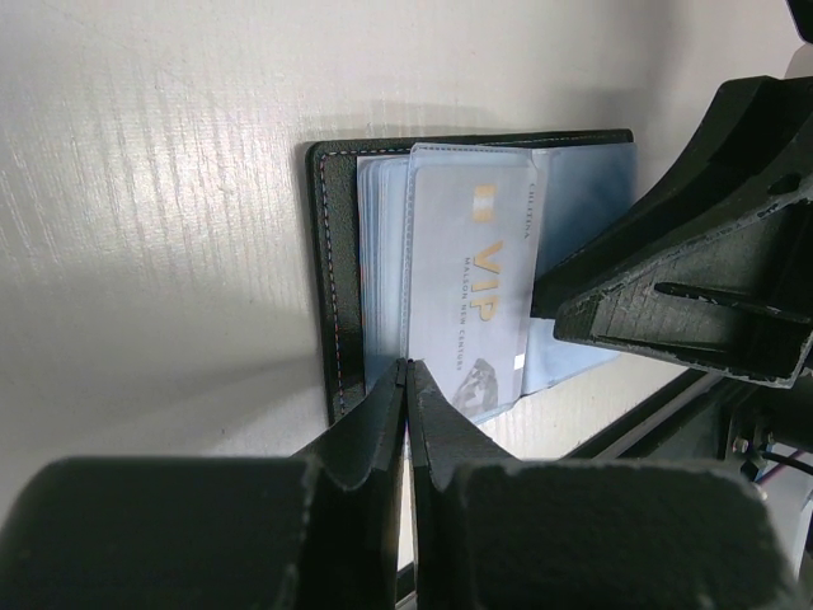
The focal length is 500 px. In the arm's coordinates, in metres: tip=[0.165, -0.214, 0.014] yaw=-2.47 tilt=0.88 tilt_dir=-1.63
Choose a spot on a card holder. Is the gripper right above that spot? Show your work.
Card holder: at (332, 159)
Going straight down, the gripper lands at: (383, 361)
Error right in the image ≈ -0.017 m
Error up in the image ≈ 0.061 m
Image right, in the arm's axes = (cos(yaw), sin(yaw)) = (cos(-2.47), sin(-2.47)) = (-0.783, -0.622)
Image up, in the arm's axes = (-sin(yaw), cos(yaw)) = (0.622, -0.783)
Move = error right * image right + error up * image up = -0.017 * (-0.783, -0.622) + 0.061 * (0.622, -0.783) = (0.051, -0.037) m
New position = tip + move = (0.165, -0.214) + (0.051, -0.037) = (0.216, -0.251) m
Length of the move = sqrt(0.051^2 + (-0.037)^2) = 0.063 m
Lined up (within 0.02 m)? 0.063 >= 0.02, so no
